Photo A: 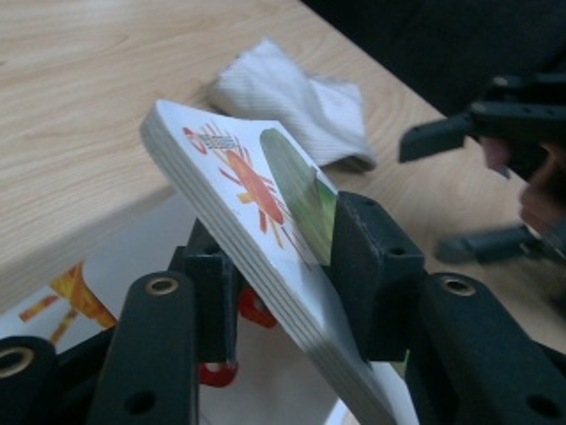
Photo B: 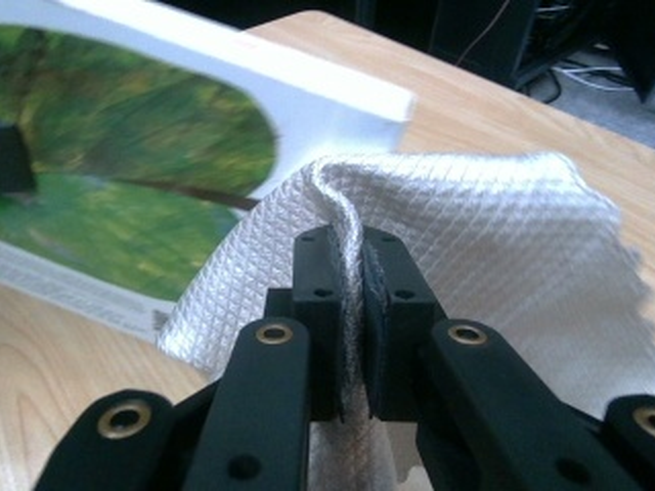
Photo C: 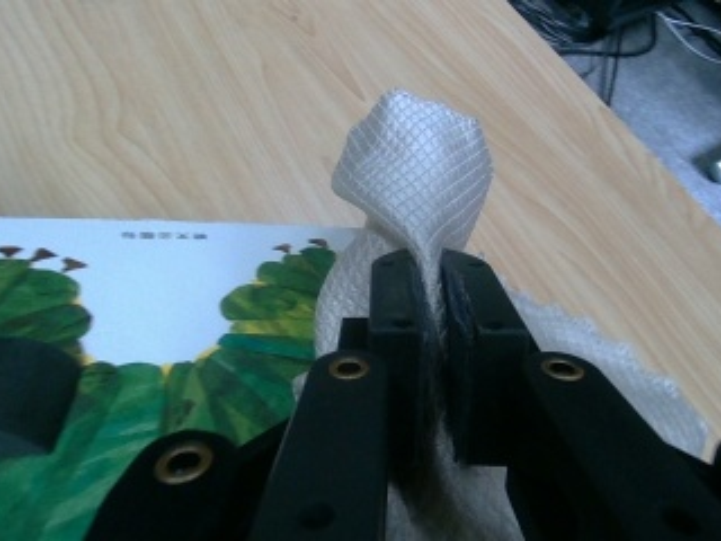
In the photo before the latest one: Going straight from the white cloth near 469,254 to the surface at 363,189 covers 3.7 centimetres.
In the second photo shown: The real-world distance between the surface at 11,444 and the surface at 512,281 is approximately 23.3 centimetres.
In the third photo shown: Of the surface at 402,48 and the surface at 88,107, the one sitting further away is the surface at 402,48.
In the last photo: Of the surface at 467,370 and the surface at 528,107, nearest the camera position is the surface at 467,370.
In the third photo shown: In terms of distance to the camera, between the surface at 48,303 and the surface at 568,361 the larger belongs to the surface at 48,303.
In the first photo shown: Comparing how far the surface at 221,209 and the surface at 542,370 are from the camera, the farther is the surface at 221,209.
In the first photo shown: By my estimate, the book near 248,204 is 8.7 centimetres from the camera.
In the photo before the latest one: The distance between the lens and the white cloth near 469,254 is 12.4 centimetres.
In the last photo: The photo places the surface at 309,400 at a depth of 6.6 centimetres.
